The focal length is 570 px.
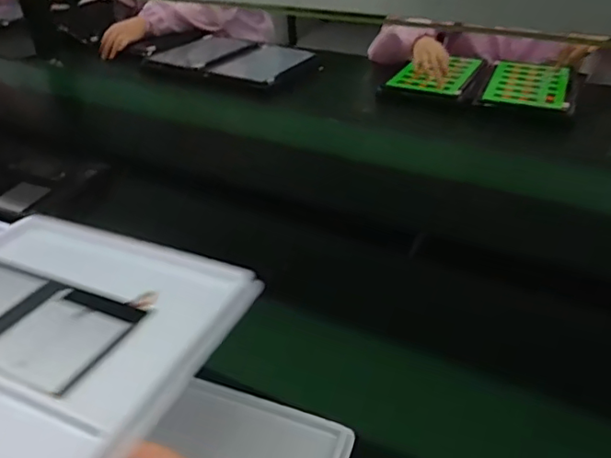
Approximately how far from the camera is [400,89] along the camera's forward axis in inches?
44.20

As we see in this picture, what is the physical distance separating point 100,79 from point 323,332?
0.898 m

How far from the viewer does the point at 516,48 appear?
50.27 inches

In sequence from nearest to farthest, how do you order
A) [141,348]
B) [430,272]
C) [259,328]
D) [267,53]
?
[141,348], [430,272], [259,328], [267,53]

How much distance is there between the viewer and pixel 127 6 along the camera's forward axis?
1.702m

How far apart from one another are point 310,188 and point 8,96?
3.938 feet

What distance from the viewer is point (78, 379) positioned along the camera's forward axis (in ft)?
1.199

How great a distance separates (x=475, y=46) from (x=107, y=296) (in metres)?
1.141

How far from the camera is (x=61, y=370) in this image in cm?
37.1

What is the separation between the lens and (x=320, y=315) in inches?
44.47

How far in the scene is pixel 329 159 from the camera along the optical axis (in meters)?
1.149

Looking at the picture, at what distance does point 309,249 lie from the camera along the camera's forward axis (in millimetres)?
1157

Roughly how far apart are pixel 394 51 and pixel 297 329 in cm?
62.5

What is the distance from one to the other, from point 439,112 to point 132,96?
31.94 inches

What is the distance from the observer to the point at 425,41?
1133 millimetres

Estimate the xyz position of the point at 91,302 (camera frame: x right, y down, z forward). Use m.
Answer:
(-0.162, 0.055, 0.429)

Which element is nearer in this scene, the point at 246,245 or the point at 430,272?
the point at 430,272

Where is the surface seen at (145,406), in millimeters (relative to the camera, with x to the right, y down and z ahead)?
(-96, 106, 340)

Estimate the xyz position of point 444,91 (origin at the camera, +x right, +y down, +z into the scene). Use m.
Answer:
(0.270, -0.266, 1.097)

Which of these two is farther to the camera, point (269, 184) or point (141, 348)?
point (269, 184)

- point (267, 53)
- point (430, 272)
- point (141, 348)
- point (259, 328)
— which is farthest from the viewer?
point (267, 53)

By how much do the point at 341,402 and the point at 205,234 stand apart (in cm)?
43.7

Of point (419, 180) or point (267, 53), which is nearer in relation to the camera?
point (419, 180)
